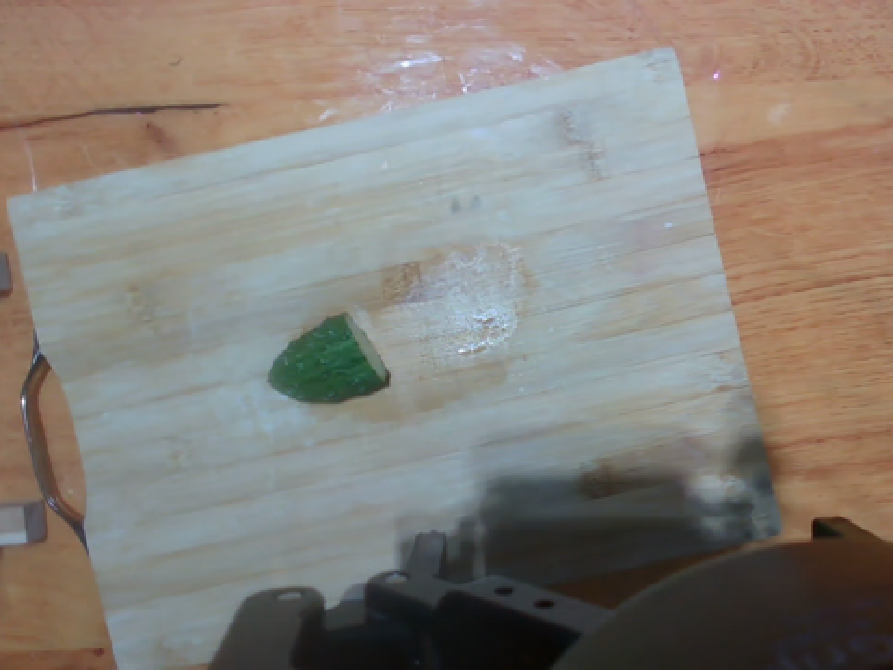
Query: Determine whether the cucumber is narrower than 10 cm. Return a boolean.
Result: true
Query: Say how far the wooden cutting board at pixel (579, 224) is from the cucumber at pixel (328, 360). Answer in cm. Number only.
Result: 13.7
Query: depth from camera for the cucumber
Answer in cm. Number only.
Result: 37.4
